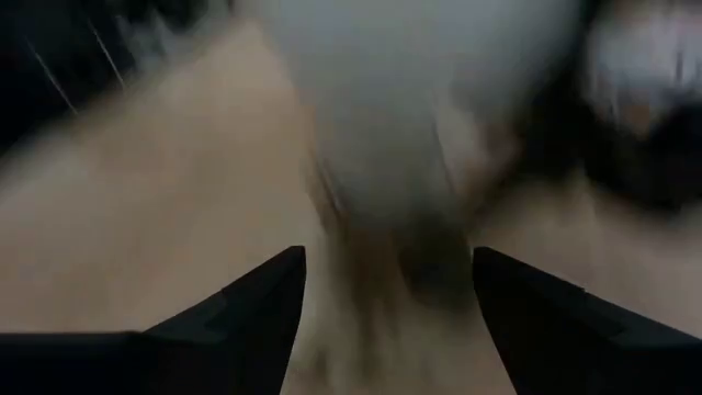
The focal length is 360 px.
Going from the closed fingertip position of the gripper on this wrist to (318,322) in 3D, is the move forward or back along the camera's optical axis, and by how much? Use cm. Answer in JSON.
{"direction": "forward", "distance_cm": 3.8}

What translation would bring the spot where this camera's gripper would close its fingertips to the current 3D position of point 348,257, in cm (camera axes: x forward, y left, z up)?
(6.1, 1.2, -1.0)

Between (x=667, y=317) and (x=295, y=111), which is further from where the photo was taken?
(x=295, y=111)

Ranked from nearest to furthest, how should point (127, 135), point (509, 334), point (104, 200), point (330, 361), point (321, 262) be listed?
point (509, 334), point (330, 361), point (321, 262), point (104, 200), point (127, 135)

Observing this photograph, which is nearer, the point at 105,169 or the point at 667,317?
the point at 667,317

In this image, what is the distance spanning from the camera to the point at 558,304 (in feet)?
0.23

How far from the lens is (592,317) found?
0.06 m

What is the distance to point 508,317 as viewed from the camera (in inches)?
3.38

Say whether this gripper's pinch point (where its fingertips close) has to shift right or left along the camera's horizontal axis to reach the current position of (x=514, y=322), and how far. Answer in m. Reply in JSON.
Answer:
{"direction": "right", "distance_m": 0.028}

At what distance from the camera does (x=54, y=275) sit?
157 mm

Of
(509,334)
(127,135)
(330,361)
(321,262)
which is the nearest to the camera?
(509,334)

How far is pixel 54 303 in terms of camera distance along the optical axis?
14.9 centimetres

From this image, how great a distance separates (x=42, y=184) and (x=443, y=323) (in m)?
0.22

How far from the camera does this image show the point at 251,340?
0.219 feet

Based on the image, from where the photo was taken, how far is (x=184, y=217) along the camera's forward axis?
183 millimetres

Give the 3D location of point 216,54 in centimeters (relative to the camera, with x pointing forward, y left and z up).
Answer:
(29.6, 11.3, 12.0)

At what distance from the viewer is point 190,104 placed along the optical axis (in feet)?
0.82

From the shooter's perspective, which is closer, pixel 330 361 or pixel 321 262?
pixel 330 361

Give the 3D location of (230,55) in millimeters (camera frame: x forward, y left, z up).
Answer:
(296, 101, 118)

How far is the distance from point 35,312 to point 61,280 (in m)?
0.01

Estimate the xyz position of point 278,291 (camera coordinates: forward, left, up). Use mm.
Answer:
(80, 17, -21)

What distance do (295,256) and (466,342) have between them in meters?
0.09

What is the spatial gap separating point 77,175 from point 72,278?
74mm

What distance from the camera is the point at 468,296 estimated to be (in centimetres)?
15.9

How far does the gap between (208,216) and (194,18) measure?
0.25m

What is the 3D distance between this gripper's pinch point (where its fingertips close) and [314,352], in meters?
0.06

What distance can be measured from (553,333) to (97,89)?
30.1cm
